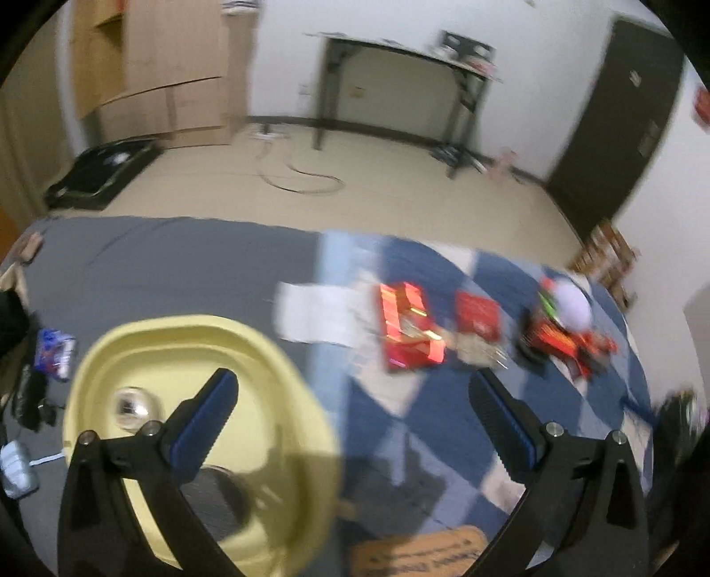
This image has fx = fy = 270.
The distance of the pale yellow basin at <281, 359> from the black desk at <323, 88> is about 1592 millimetres.
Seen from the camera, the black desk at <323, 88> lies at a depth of 1250 millimetres.
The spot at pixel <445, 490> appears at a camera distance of 214 millimetres.
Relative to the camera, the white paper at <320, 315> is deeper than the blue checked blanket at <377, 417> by 48 millimetres.
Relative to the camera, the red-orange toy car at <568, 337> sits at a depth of 235 millimetres.
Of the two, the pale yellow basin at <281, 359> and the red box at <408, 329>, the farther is the red box.
